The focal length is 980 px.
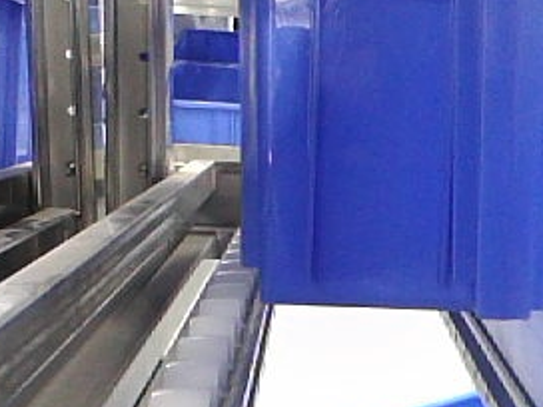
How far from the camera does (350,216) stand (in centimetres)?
52.5

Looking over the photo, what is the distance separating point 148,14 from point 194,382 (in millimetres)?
520

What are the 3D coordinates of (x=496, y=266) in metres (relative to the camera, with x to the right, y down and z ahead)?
(0.098, 0.027, 0.427)

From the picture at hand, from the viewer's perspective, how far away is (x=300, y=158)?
1.691 feet

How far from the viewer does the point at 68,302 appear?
477 millimetres

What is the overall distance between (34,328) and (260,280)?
143 millimetres

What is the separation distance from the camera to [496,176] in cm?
41.8

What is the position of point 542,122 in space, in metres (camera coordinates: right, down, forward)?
(0.091, -0.027, 0.332)

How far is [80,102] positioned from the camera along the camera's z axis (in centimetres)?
86.8

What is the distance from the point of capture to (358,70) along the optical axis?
20.04 inches

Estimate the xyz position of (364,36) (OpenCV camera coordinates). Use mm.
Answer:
(46, -84, 497)

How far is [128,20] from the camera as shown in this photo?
2.840 feet

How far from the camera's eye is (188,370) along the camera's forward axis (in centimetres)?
43.2

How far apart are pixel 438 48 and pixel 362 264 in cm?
12.0

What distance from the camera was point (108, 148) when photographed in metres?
0.88

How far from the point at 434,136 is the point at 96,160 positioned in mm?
451

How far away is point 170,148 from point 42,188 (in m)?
0.12
